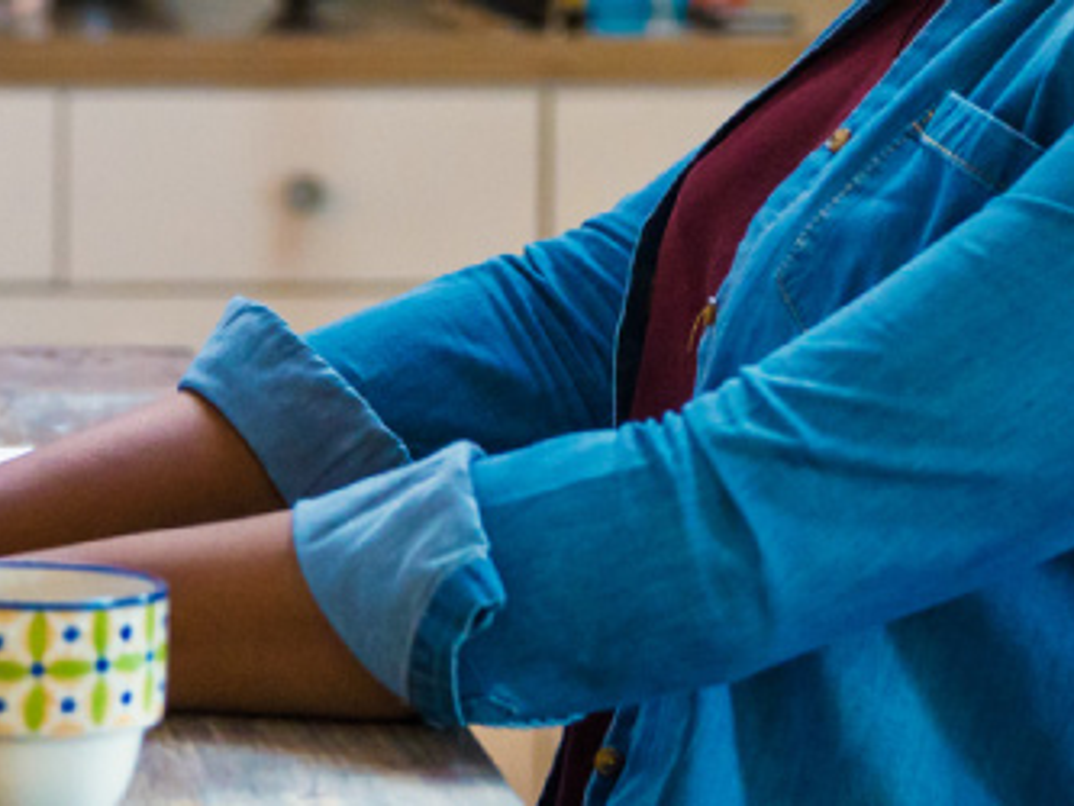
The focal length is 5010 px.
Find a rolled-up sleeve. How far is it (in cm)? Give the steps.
Location: (407, 401)
Edge pixels: (311, 594), (672, 172)
Size in the image = √((672 − 311)² + (594 − 172)²) = 555 px
True size ≈ 21.8 cm
Depth = focal length × true size / size in the image = 5010 × 21.8 / 555 = 196.8 cm
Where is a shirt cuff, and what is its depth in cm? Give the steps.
Location: (404, 575)
Edge pixels: (382, 472), (430, 723)
Size in the image = √((430 − 382)² + (723 − 472)²) = 256 px
True size ≈ 7.9 cm
Depth = focal length × true size / size in the image = 5010 × 7.9 / 256 = 154.6 cm
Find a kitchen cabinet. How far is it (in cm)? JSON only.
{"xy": [82, 198], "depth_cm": 408.8}
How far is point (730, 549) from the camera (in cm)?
154.2
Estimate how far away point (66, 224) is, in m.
4.10
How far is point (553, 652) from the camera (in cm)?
155.8
